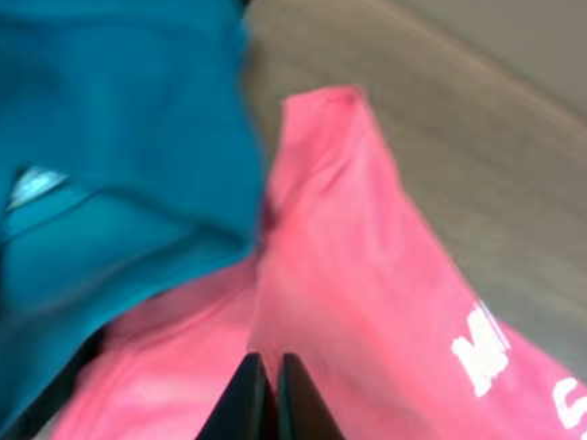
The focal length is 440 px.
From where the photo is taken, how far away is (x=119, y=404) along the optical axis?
0.699 feet

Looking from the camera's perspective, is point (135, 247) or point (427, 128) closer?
point (135, 247)

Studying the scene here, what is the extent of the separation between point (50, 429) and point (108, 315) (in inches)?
3.60

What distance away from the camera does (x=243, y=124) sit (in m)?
0.163

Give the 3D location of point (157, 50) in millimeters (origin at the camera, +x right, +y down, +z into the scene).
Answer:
(-51, -63, 160)

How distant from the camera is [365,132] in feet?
1.028

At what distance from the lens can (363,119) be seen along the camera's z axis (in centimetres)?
31.7

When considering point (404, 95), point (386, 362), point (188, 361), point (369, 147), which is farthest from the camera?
point (404, 95)

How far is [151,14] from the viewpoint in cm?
16.5

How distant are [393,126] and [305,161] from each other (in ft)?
0.261

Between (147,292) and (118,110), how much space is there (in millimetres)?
71

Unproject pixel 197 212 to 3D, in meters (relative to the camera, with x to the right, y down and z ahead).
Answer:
(-0.033, -0.003, 0.150)

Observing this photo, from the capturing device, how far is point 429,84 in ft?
1.135

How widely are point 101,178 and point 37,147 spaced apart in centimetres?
2.4

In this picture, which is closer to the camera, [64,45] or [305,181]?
[64,45]

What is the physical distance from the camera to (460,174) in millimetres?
337

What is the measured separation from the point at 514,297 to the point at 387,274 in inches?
4.29

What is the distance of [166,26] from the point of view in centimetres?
16.5

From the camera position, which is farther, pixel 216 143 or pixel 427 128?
pixel 427 128

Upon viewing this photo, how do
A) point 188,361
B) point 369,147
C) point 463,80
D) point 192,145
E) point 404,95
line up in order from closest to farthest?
1. point 192,145
2. point 188,361
3. point 369,147
4. point 404,95
5. point 463,80

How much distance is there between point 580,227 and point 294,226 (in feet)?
0.829

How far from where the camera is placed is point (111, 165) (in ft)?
0.467

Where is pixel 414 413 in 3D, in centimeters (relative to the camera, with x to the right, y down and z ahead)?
(7.9, 12.6, 28.6)
